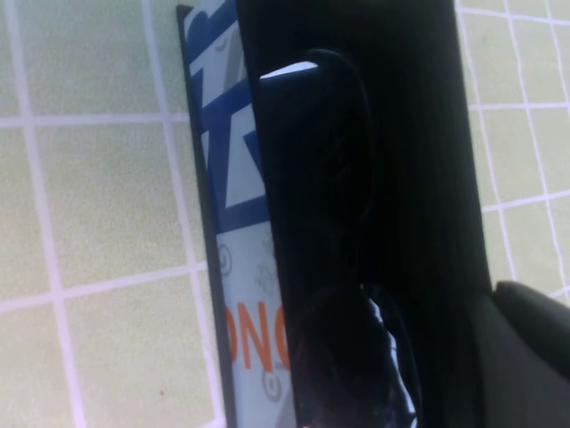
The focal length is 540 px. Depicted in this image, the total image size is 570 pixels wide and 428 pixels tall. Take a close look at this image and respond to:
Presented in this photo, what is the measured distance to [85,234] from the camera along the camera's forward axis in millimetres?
153

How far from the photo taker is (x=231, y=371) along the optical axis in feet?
0.551

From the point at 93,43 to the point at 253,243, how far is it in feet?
0.255

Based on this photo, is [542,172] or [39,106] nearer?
[39,106]

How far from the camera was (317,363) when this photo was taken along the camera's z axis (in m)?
0.138

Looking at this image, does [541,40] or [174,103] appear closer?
[174,103]

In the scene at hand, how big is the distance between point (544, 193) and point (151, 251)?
0.611ft

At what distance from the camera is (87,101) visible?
158 mm

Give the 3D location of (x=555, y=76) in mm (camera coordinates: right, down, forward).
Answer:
(136, -75, 273)

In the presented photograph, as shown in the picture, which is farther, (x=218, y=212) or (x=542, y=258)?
(x=542, y=258)

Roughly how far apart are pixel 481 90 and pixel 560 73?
0.221ft

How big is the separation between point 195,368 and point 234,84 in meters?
0.085

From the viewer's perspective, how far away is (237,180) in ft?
0.499

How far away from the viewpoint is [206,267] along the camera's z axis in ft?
0.560

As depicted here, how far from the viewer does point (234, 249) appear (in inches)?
6.18

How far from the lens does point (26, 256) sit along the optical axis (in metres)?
0.144

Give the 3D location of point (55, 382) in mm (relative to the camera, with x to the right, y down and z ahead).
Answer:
(-60, 41, 143)

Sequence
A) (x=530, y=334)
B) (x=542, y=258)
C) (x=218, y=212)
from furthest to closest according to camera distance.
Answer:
1. (x=542, y=258)
2. (x=218, y=212)
3. (x=530, y=334)

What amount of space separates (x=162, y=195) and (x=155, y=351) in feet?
0.153

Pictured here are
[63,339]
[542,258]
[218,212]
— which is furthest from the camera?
[542,258]

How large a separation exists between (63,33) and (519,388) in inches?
5.85

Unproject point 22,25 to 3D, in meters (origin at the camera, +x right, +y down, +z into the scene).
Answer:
(-0.073, -0.056, 0.152)

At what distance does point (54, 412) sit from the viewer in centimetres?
14.2
